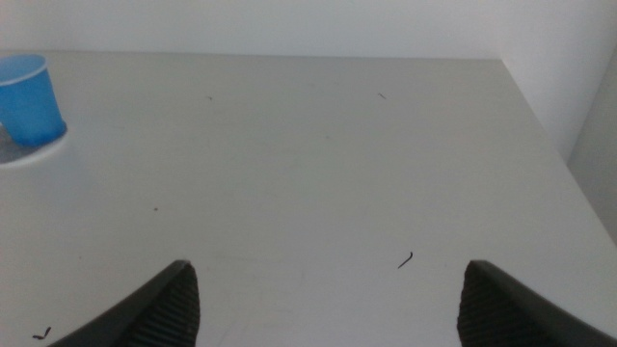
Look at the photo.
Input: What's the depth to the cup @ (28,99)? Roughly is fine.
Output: 41 centimetres
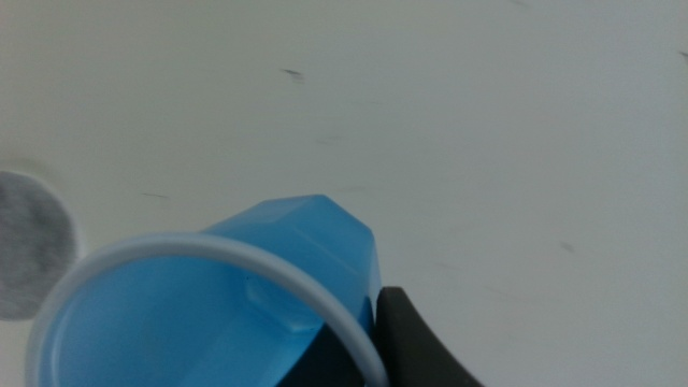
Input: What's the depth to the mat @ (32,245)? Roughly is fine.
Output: 28 centimetres
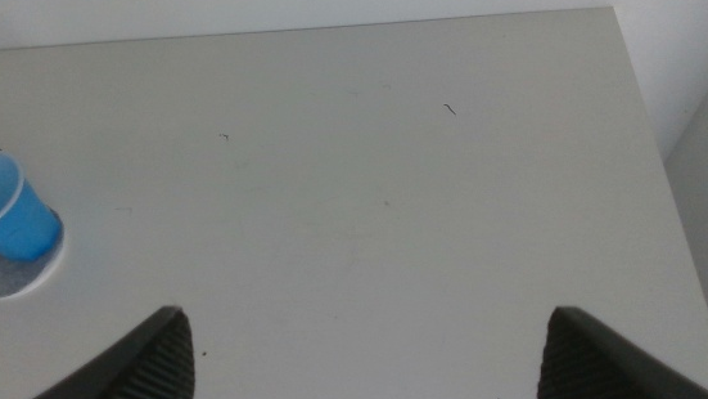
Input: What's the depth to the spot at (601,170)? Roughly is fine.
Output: 50 centimetres
